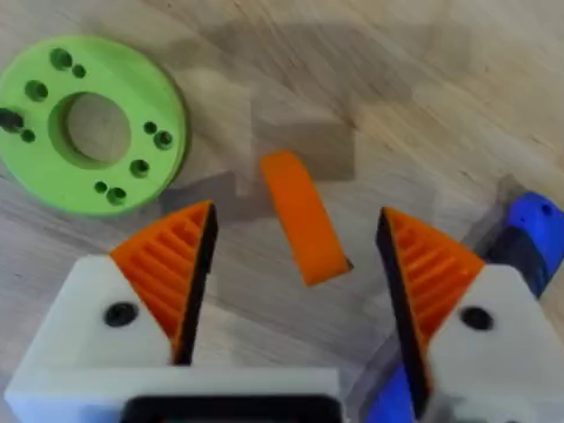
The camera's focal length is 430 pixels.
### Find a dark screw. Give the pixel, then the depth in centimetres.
(x=7, y=118), 20.0 centimeters

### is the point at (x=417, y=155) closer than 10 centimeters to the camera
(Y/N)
N

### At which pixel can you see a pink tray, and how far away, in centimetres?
not in the image

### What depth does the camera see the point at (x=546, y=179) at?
around 28.1 centimeters

